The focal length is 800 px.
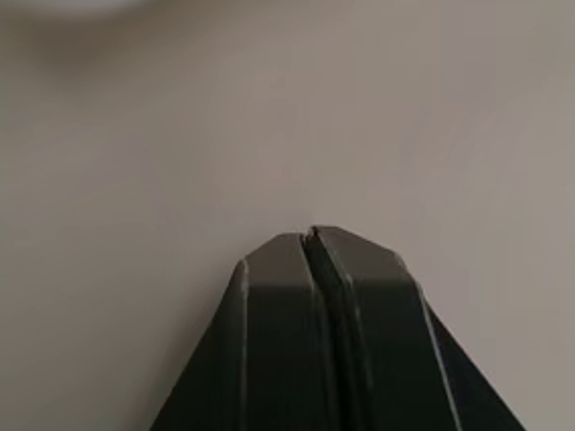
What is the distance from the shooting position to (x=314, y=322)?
0.233 ft

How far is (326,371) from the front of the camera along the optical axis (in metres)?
0.067

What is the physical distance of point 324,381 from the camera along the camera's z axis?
0.216 ft

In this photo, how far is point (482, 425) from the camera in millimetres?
63

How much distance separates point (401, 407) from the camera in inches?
2.45

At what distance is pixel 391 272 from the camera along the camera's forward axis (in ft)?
0.250

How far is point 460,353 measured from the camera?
0.069 metres

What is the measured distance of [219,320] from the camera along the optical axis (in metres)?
0.073
